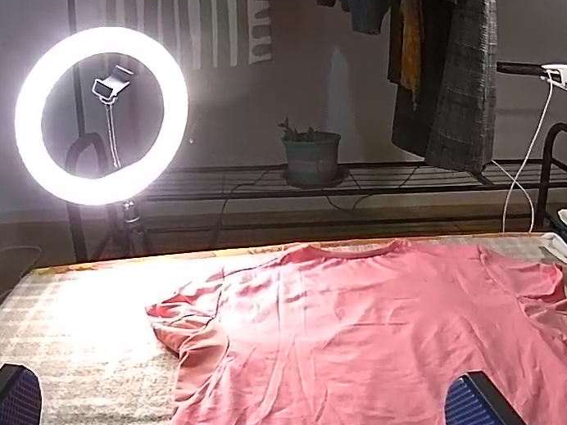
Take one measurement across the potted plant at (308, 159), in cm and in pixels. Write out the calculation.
Real size ≈ 14.9 cm
Endpoints: (308, 186), (309, 127)
Size in the image = √((309 − 308)² + (186 − 127)²) = 59 px
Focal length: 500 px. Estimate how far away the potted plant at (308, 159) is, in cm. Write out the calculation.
Depth = focal length × real size / size in the image = 500 × 14.9 / 59 = 126.3 cm
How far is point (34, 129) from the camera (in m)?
0.596
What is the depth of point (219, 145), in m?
1.647
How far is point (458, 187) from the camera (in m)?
1.235
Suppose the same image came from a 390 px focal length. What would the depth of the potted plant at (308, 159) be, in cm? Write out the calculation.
Depth = focal length × real size / size in the image = 390 × 14.9 / 59 = 98.5 cm
